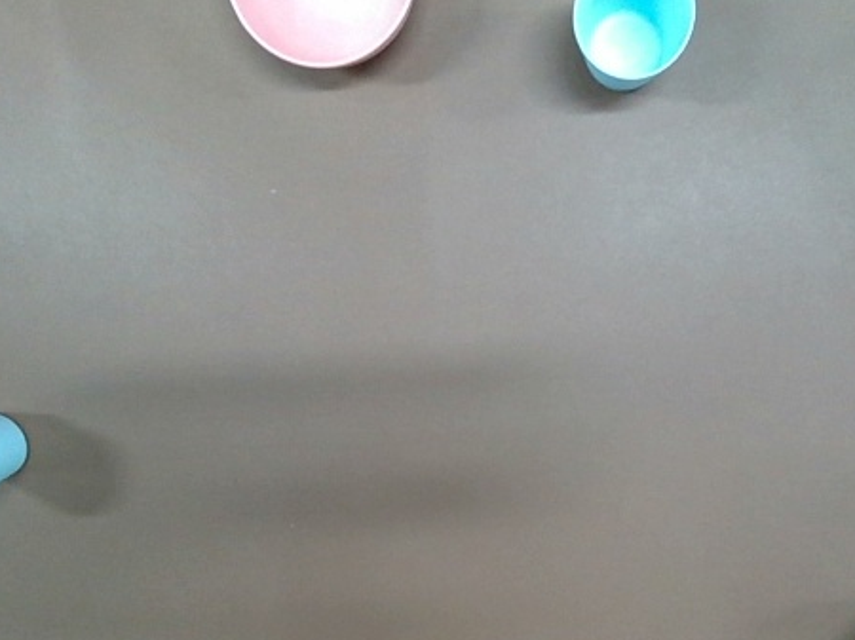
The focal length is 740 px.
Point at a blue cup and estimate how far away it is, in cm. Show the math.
Location: (635, 2)
Edges: (574, 22), (694, 22)
Apparent span = 694 - 574 = 120 px
Real span ~ 8.0 cm
Depth = focal length * real span / apparent span = 740 * 8.0 / 120 = 49.3 cm
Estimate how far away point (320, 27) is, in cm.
53.2
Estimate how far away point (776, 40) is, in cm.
53.0
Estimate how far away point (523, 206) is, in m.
0.566
